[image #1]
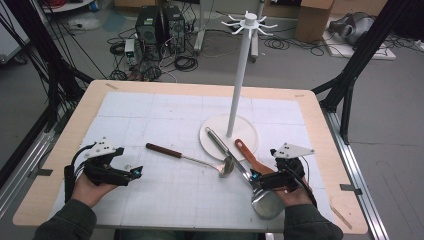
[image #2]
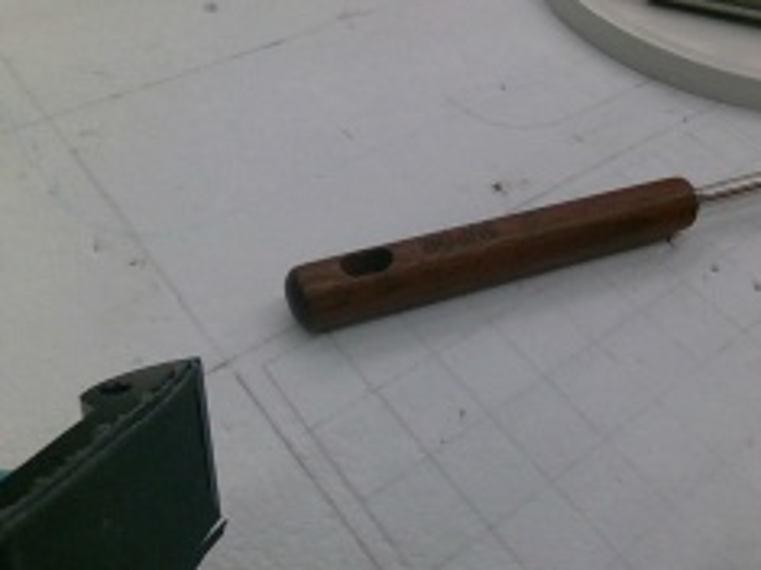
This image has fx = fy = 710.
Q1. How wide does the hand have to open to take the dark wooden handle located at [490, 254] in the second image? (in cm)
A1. 1.8

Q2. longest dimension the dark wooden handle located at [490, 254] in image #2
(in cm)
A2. 12.7

